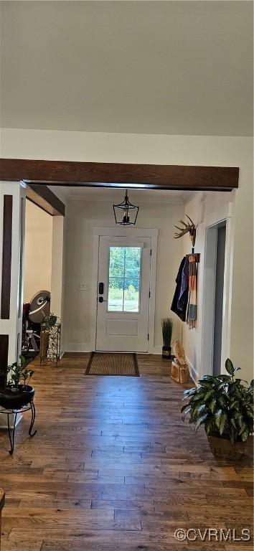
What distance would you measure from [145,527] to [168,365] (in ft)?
11.7

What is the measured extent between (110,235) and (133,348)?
1878 millimetres

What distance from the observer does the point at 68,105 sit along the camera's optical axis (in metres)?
2.82

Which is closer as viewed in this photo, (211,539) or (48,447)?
(211,539)

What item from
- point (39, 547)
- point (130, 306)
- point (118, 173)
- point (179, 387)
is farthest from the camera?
point (130, 306)

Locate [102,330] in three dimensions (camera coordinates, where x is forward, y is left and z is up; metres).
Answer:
(6.39, 0.39, -0.90)

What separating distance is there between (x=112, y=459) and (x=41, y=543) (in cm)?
94

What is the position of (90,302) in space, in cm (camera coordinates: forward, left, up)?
(637, 59, -44)

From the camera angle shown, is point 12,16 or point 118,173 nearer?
point 12,16

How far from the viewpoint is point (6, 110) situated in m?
2.92

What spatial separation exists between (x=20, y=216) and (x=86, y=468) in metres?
2.07

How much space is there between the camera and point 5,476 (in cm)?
264

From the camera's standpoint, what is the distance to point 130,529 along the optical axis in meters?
2.15

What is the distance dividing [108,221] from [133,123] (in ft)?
11.0

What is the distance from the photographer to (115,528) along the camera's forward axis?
215 centimetres

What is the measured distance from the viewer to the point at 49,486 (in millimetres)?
2529

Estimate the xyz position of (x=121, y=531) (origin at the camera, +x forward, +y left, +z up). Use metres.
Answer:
(2.13, 0.03, -1.40)

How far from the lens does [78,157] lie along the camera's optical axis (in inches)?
127

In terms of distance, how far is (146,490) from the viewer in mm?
2521

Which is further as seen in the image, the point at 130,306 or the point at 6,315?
the point at 130,306

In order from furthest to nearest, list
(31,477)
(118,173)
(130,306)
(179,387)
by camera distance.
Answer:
(130,306)
(179,387)
(118,173)
(31,477)

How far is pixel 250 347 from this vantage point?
3240 millimetres

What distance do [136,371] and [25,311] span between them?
7.01 ft
